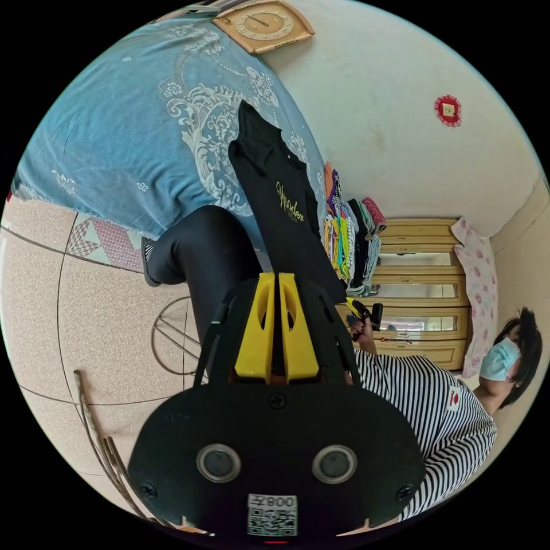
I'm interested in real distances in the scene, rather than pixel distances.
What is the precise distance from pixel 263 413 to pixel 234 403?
11 millimetres

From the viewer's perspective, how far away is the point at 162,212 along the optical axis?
0.373 m

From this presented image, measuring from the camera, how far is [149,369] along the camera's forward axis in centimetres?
76.5

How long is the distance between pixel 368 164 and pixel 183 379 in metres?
2.830

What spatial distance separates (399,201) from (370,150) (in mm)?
1143

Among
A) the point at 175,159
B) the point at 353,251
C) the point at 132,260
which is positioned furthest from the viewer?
the point at 353,251

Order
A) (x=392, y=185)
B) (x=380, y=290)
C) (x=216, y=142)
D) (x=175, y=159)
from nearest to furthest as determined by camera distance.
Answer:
(x=175, y=159), (x=216, y=142), (x=392, y=185), (x=380, y=290)

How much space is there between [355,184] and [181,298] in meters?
2.396

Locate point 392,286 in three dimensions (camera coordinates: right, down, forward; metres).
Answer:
(1.894, 0.111, 2.214)

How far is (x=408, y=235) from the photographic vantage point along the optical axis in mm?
2112

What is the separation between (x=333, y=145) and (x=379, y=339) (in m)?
2.730

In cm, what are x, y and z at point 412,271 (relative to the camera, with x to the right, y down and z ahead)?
(222.4, -12.1, 205.7)

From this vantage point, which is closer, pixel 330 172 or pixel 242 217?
pixel 242 217

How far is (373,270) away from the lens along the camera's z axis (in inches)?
66.93

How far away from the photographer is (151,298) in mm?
824

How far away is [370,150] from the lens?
4.059 feet

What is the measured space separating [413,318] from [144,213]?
10.283 ft

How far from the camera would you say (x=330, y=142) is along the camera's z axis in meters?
1.272

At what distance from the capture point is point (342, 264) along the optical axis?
50.41 inches

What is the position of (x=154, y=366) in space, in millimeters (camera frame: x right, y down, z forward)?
(-818, 586, 799)

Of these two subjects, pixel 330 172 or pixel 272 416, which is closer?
pixel 272 416

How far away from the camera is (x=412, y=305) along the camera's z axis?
1.986 metres

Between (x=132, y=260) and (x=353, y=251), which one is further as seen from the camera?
(x=353, y=251)
